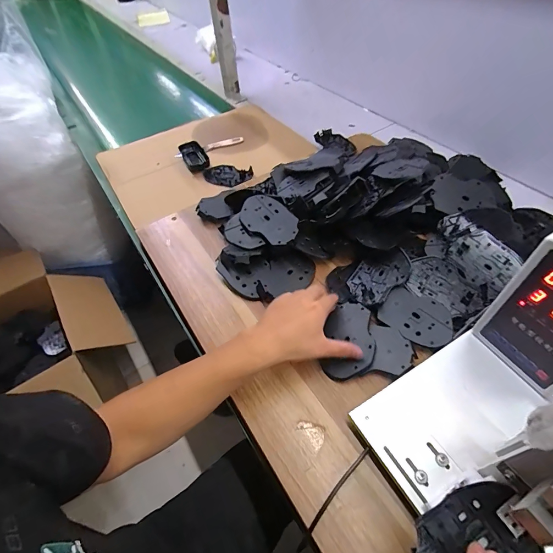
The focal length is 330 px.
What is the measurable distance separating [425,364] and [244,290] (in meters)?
0.282

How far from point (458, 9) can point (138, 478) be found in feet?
6.113

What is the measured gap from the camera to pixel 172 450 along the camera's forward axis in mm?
1090

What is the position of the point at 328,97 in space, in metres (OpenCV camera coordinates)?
(0.195, -0.665, 1.229)

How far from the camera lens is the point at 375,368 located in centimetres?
43.7

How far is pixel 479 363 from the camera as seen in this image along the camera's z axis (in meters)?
0.429

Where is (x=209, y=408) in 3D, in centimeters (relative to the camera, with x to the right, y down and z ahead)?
(-8.0, 15.9, 39.9)

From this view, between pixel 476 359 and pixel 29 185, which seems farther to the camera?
pixel 29 185

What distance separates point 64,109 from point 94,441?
124.5cm

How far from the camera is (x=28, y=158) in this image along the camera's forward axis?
3.183 feet

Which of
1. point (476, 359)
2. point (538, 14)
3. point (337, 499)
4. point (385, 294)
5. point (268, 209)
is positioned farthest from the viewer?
point (538, 14)

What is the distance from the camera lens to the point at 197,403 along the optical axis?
383 millimetres

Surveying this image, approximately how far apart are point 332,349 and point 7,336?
1.143 m

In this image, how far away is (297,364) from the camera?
44.8cm

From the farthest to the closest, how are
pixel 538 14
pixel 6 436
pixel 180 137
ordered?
pixel 538 14, pixel 180 137, pixel 6 436

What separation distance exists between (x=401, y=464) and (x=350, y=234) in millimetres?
340

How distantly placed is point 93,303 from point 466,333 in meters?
1.062

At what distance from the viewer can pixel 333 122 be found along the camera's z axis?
129.7 cm

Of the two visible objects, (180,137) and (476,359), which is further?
(180,137)

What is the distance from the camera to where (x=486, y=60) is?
4.049 ft

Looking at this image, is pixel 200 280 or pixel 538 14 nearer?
pixel 200 280

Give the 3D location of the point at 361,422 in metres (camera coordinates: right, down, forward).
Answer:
(0.099, 0.169, 0.385)

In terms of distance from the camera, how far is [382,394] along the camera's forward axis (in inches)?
15.88
